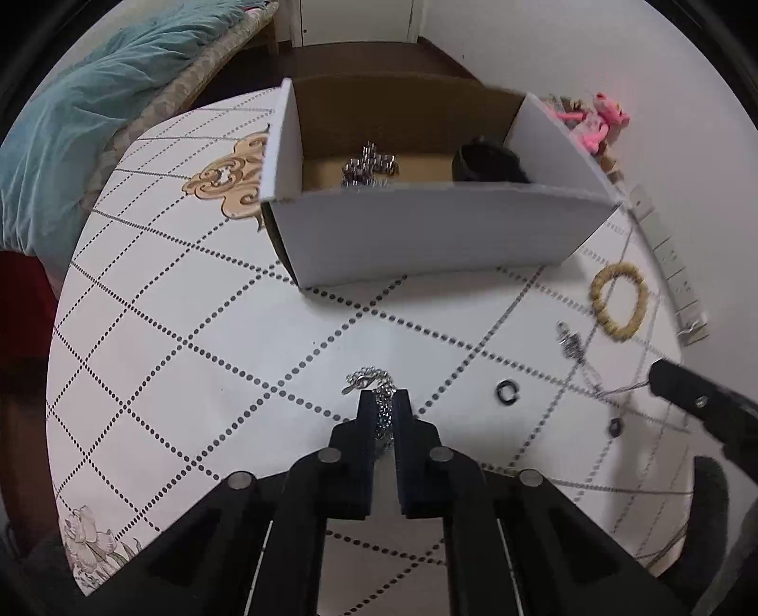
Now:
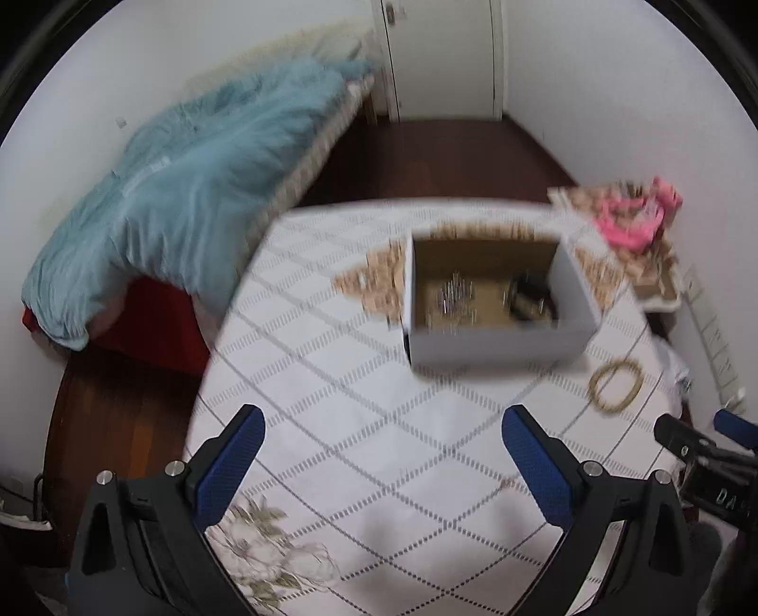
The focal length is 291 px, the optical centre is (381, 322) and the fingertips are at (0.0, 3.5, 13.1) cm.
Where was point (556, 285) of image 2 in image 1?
[528, 154]
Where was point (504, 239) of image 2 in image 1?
[440, 80]
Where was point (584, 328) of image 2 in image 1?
[592, 199]
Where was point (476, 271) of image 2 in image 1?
[401, 144]
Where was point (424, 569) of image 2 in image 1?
out of view
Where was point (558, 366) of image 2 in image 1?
[545, 274]
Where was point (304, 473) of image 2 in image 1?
[164, 500]
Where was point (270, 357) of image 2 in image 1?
[100, 312]
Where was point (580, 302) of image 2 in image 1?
[574, 167]
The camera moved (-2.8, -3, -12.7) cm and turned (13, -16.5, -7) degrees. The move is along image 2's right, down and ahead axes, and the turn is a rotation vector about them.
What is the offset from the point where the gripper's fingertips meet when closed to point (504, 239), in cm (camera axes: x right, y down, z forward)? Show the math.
Match in image 1: (440, 80)
Lens distortion: too large to triangulate
Depth by eye ≈ 28.3 cm
Right of the camera ≈ 13.1 cm
Down from the camera ≈ -8.9 cm
Offset = (right, down, depth) − fingertips = (13.1, -8.9, 28.3) − (0.0, 3.5, 13.1) = (13.1, -12.4, 15.2) cm
Between the fingers? no
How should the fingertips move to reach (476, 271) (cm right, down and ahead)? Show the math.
Match in image 1: (401, 144)
Lens distortion: too large to triangulate
Depth by eye ≈ 32.4 cm
Right of the camera ≈ 11.1 cm
Down from the camera ≈ -6.0 cm
Offset = (right, down, depth) − fingertips = (11.1, -6.0, 32.4) − (0.0, 3.5, 13.1) = (11.1, -9.5, 19.3) cm
Between the fingers? no
